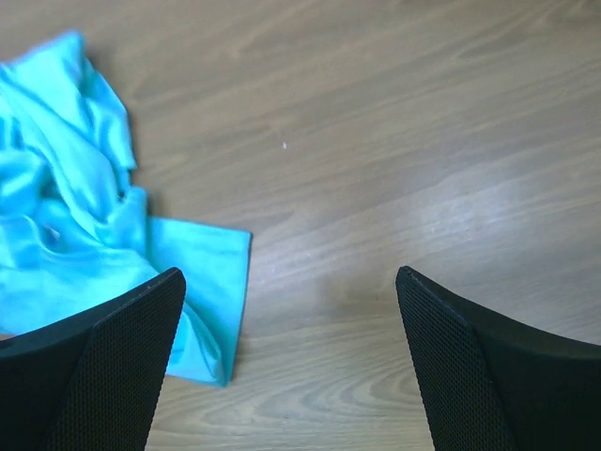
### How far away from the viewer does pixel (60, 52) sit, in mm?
308 millimeters

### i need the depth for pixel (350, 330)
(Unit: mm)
259 millimeters

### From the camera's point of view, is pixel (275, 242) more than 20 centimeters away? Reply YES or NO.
YES

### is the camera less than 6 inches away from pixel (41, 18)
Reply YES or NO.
NO

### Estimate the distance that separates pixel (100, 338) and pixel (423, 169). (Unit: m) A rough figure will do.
0.23 meters

